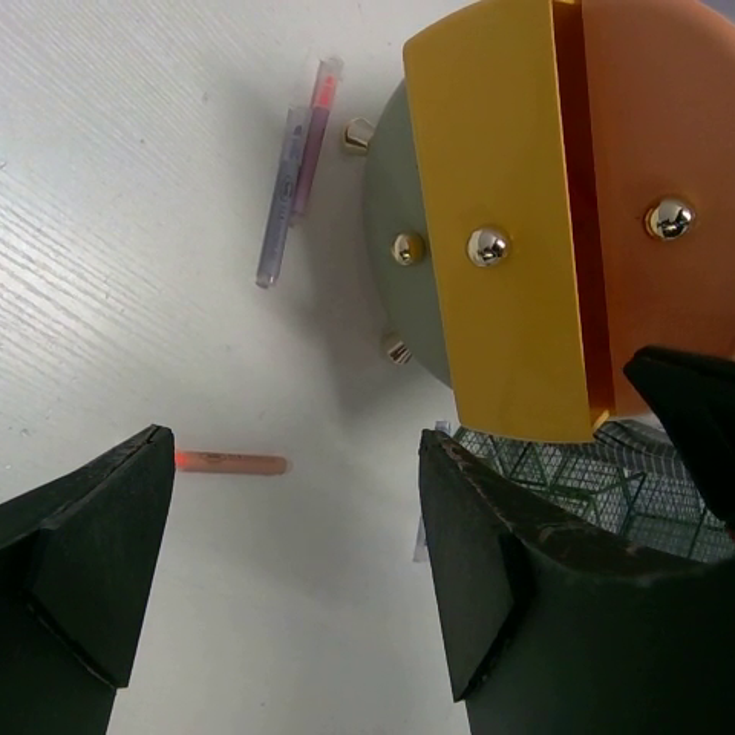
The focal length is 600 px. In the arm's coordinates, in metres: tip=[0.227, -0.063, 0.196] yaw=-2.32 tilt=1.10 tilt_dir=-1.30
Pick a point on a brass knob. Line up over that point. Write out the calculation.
Brass knob: at (669, 218)
Spot straight below the gripper: (17, 401)
Gap right in the picture ≈ 0.210 m
Gap up in the picture ≈ 0.086 m
Picture right, in the arm's axes = (cos(yaw), sin(yaw)) = (cos(-2.32), sin(-2.32)) = (-0.681, -0.732)
Picture up, in the arm's axes = (-sin(yaw), cos(yaw)) = (0.732, -0.681)
Move = gap right × picture right + gap up × picture up = 0.210 × (-0.681, -0.732) + 0.086 × (0.732, -0.681) = (-0.080, -0.212) m
Goal = tip + move = (0.227, -0.063) + (-0.080, -0.212) = (0.147, -0.275) m
Length of the move = √((-0.080)² + (-0.212)²) = 0.227 m
Lined up before the move (within 0.02 m)? 0.227 ≥ 0.02, so no
